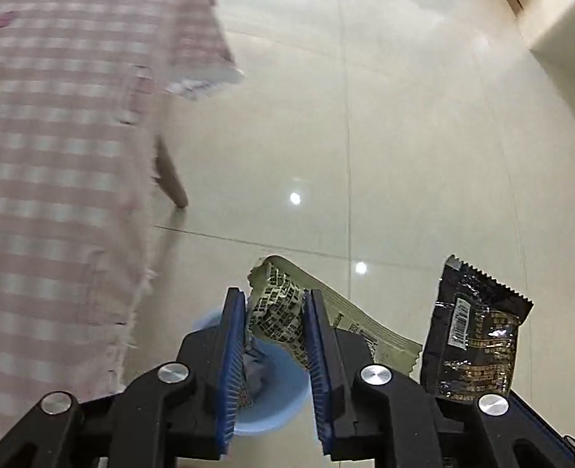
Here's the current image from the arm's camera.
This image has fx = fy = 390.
Depth-wise, the pink checked tablecloth at (22,196) or the pale green wrapper at (275,307): which comes first? -> the pale green wrapper
In three-dimensional space, how far apart are the blue bin at (267,415) and the pale green wrapper at (275,307), in mm? -> about 650 mm
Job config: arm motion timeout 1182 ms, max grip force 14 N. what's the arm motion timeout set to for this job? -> The arm motion timeout is 1182 ms.
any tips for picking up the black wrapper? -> Pinch gently near one end.
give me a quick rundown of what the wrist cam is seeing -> The view looks down on a glossy, light tiled floor, with a checked cloth hanging over a table on the left. A pale green wrapper is at the gripper fingers, above a light blue bin. A black wrapper with serrated ends is on the right.
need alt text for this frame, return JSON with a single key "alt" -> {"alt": "Black gripper with a green wrapper above a blue bin on a tiled floor, beside a table with a checked cloth"}
